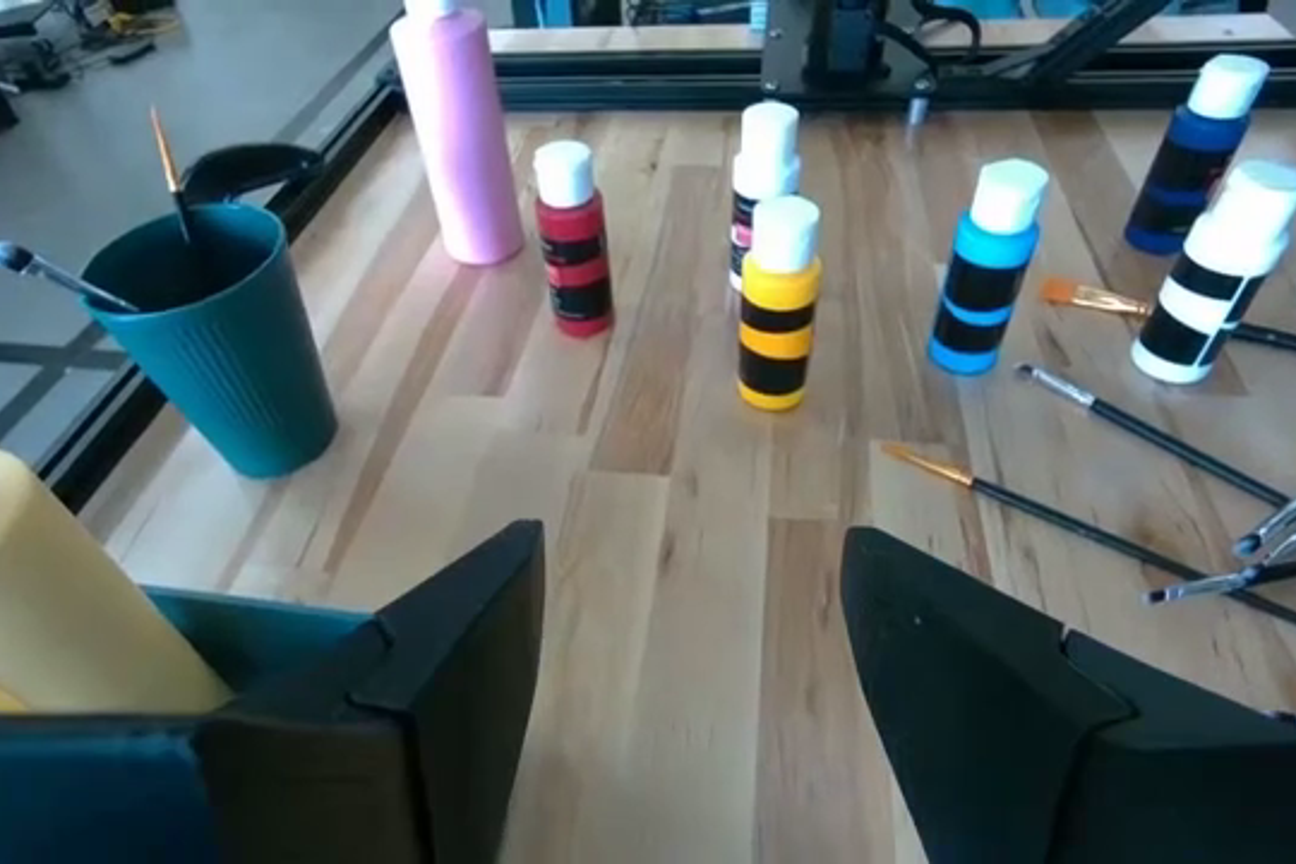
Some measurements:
Hooking the teal cup and towing it rightward across the picture would take it which way, away from the centre or toward the centre?
toward the centre
Turning the photo upside down by flipping it top to bottom, on which side would the teal cup appear, right or left?
left
Which side of the yellow bottle at 783,267 is the inner side, facing the paintbrush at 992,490, in the image, left or right?
right
For someone facing the lens head-on, which arm, left or right, could reach the paintbrush without crossing their body?
left
Using the usual image convention with the origin at the top-left corner, which has a greater row index: the tall pink squeeze bottle at 442,49 or the teal cup?
the teal cup
